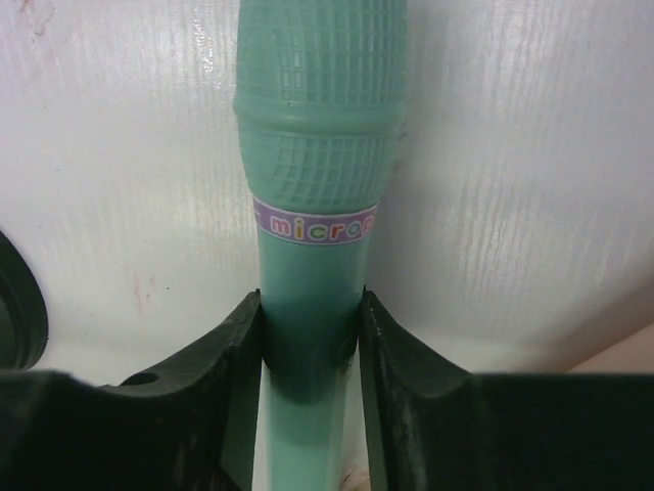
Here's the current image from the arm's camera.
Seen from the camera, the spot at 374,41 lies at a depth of 0.09 meters.
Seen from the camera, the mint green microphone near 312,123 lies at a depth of 0.09 meters.
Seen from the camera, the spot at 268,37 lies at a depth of 0.09 meters.
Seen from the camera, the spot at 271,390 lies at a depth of 0.14 meters.
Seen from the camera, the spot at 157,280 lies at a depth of 0.17 meters.
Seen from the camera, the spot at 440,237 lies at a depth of 0.14 meters.
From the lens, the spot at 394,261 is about 0.15 meters away.
